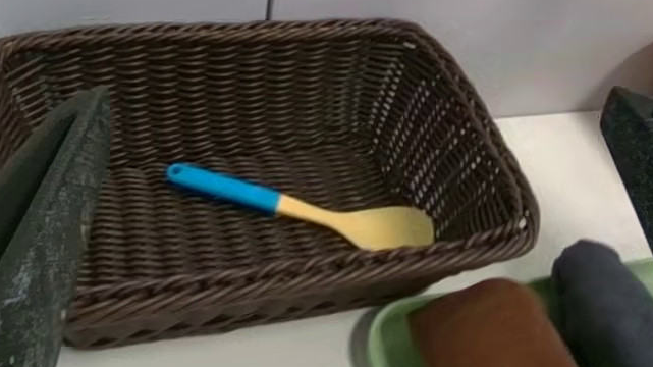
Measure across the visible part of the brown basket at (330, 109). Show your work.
True size ≈ 18.8 cm
Edges: (217, 24), (258, 323)
Apparent size = √((258 − 217)² + (323 − 24)²) = 302 px
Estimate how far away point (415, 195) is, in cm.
45.4
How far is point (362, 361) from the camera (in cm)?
38.4
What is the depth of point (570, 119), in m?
0.58
